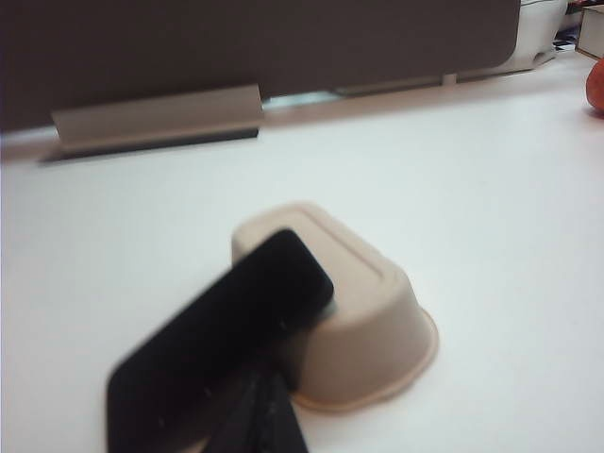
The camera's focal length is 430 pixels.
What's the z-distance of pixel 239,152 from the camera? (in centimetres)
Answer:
63 cm
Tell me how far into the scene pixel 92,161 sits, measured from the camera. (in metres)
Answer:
0.68 m
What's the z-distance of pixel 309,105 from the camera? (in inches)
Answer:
30 in
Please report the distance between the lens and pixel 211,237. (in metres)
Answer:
0.44 m
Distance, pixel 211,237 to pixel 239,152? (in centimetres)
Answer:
22 cm
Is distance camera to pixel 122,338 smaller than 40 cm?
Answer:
yes
